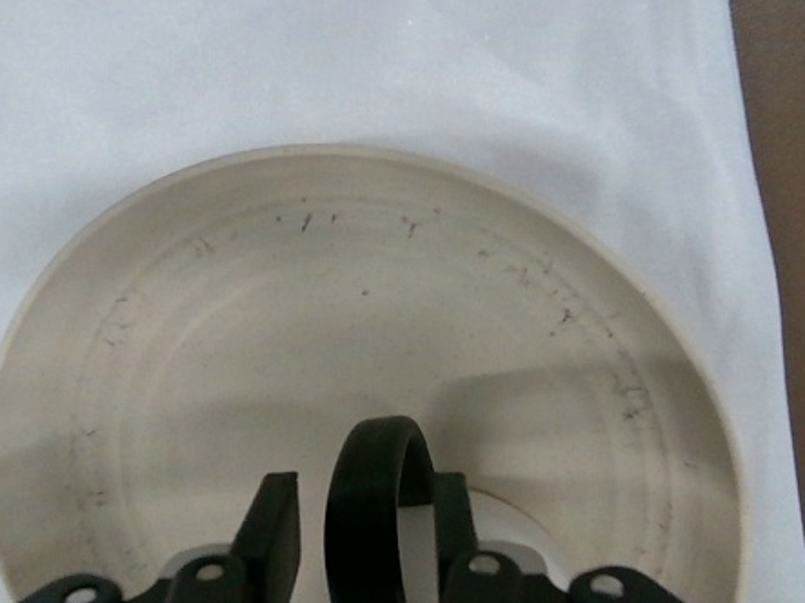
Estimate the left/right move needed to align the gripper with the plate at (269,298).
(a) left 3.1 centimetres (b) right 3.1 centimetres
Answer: (a)
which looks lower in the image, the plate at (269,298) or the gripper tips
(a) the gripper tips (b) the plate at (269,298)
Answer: (a)
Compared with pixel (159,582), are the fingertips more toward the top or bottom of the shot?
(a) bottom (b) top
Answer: (b)
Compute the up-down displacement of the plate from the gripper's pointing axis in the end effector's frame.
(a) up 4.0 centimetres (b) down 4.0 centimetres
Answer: (a)
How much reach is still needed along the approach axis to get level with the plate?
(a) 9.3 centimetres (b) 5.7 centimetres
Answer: (b)
